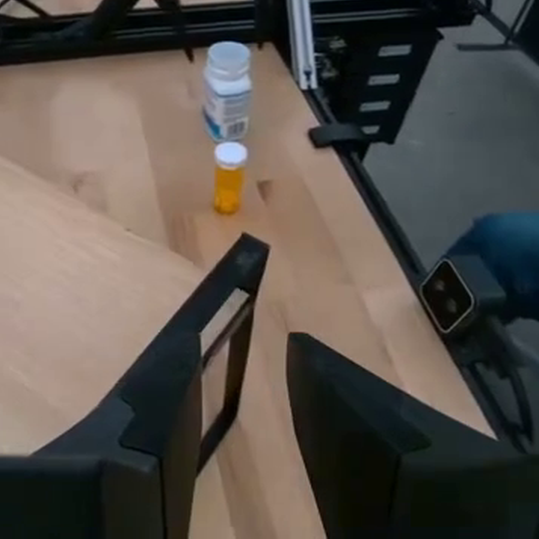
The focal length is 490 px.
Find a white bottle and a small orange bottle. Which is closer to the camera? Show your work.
White bottle: pixel (228, 55), depth ≈ 44.9 cm
Small orange bottle: pixel (231, 151), depth ≈ 39.8 cm
Depths: 39.8 < 44.9
Closer to the camera: small orange bottle
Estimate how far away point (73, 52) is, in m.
0.588
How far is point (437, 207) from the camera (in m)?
1.687
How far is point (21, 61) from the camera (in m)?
0.582
